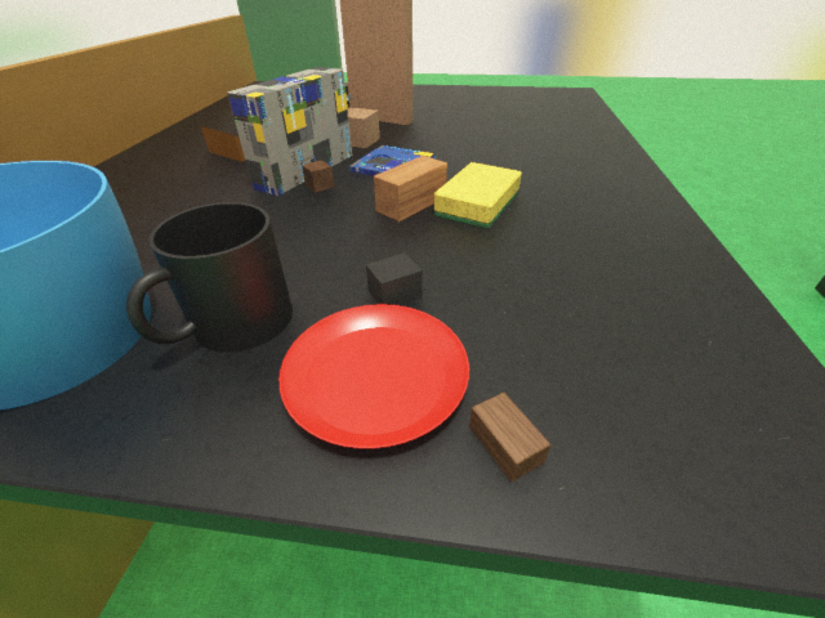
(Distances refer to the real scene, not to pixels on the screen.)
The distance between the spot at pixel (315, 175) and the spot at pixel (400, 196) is 0.15 meters.
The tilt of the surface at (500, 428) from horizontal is 1 deg.
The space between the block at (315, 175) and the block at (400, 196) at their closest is 0.10 meters.
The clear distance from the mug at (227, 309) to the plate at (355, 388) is 0.03 meters.
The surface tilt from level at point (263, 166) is 89 deg.
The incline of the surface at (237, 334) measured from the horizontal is 90 deg.
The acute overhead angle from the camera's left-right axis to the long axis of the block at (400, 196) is 48 deg.
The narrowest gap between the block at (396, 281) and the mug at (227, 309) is 0.07 meters.
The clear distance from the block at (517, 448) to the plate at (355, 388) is 0.01 meters.
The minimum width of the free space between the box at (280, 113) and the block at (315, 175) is 0.01 meters.
